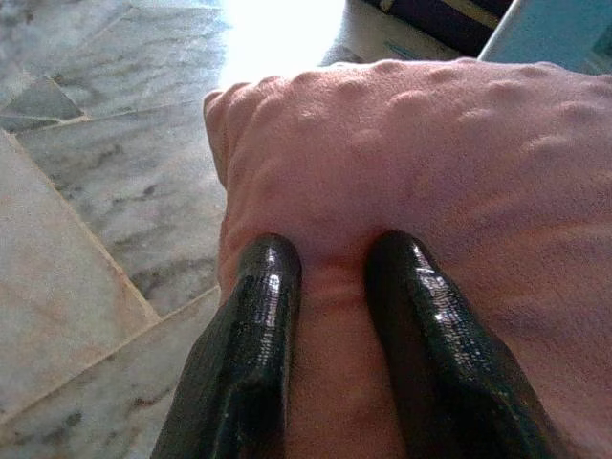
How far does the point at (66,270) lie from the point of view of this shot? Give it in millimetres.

Roughly 420 millimetres.

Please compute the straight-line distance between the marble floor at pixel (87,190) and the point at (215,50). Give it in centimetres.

Roughly 50.1 centimetres.

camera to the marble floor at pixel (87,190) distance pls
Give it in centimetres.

Roughly 49.4 centimetres.

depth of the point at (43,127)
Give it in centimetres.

Roughly 53.5 centimetres.

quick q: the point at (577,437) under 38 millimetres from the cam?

No.

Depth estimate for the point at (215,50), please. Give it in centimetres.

Roughly 84.6 centimetres.

